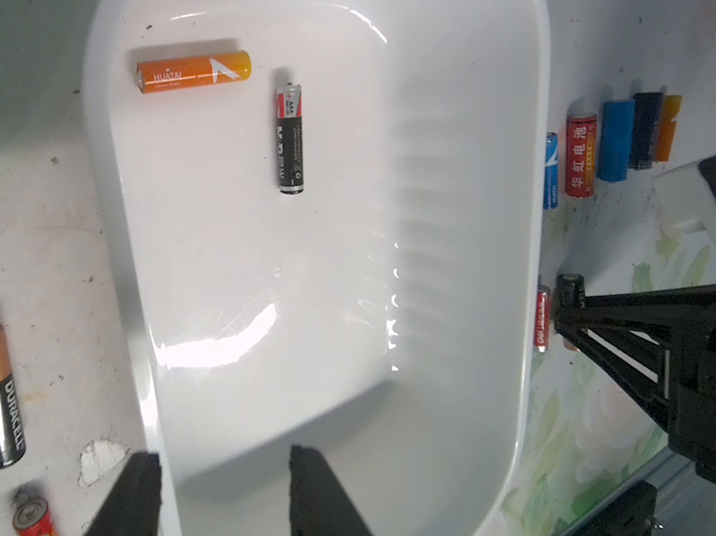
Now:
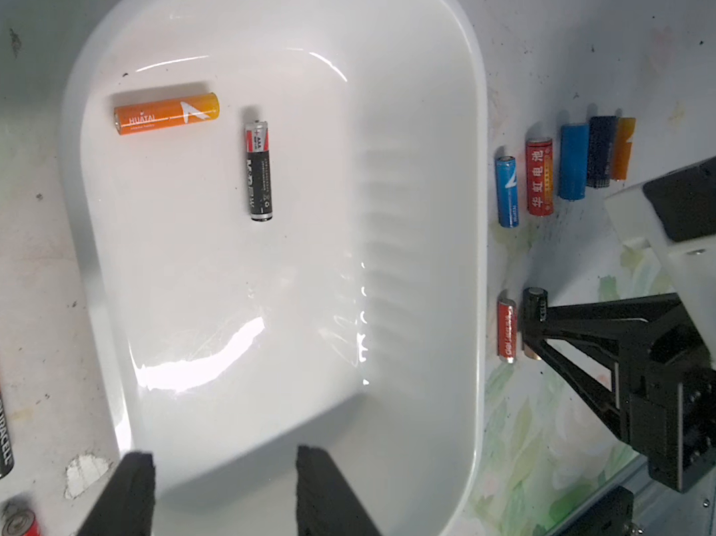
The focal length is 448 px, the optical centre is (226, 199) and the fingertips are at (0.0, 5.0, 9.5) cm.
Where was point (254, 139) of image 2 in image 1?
[286, 103]
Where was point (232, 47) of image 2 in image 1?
out of view
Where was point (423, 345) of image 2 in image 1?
[459, 331]
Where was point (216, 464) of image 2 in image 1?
[238, 452]
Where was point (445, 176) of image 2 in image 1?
[496, 147]
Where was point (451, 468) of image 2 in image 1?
[489, 464]
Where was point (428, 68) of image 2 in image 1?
[483, 24]
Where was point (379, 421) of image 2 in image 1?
[407, 411]
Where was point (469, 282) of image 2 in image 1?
[520, 264]
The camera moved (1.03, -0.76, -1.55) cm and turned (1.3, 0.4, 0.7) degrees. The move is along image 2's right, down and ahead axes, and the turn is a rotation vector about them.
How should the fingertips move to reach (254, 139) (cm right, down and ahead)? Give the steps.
In image 1: (286, 103)
Lens distortion: small
Corrected for the turn = (286, 103) rotated by (-1.3, -0.4, -0.7) degrees = (281, 113)
Shift in x = 281 - 254 = 27 px
Pixels from centre = 281 - 226 = 55 px
Depth = (focal length * move right - pixels from centre * move ahead) / shift = (448 * 1.03 - 55 * (-1.55)) / 27 = (461.44 - (-85.25)) / 27 = 546.69 / 27 = 20.2 cm
Right of the camera ≈ 1.3 cm
Down from the camera ≈ -2.5 cm
From the fingertips = (right, down, depth) - fingertips = (1.3, -2.5, 20.2) - (0.0, 5.0, 9.5) = (1.3, -7.5, 10.7) cm
Is that point where the fingertips would close? no
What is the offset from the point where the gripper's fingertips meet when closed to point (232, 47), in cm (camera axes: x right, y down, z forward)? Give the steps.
In image 1: out of view, so can't triangulate
Depth ≈ 19.4 cm
Right of the camera ≈ 0.3 cm
Down from the camera ≈ -6.2 cm
From the fingertips = (right, down, depth) - fingertips = (0.3, -6.2, 19.4) - (0.0, 5.0, 9.5) = (0.3, -11.2, 9.9) cm
Is that point where the fingertips would close? no
